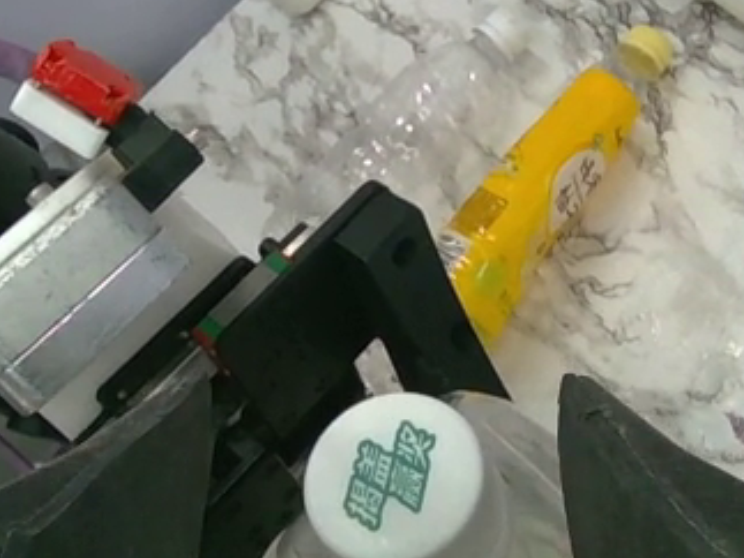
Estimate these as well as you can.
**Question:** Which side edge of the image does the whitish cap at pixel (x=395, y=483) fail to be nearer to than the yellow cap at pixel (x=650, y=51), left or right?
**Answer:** right

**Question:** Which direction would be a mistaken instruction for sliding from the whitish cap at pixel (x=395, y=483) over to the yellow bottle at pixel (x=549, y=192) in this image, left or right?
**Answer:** left

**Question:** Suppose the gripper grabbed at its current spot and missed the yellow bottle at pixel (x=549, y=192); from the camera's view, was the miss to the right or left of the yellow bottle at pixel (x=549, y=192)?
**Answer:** left

